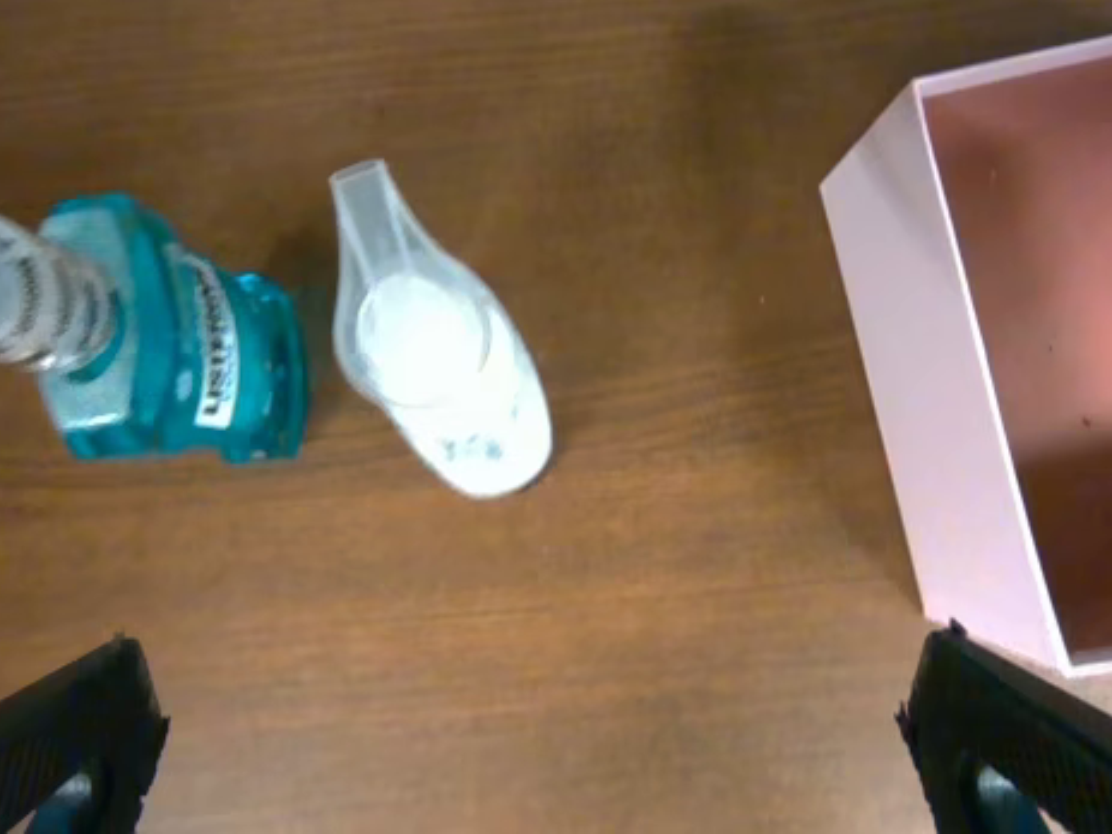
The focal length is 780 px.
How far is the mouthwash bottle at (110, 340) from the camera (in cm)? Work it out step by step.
Physical size: about 6.6 cm
Endpoints: (58, 428), (174, 234)
Apparent size = sqrt((174 - 58)^2 + (428 - 234)^2) = 226 px
Depth = focal length * physical size / apparent size = 780 * 6.6 / 226 = 22.8 cm
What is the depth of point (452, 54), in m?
0.354
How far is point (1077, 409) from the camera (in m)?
0.326
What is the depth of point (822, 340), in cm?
33.4
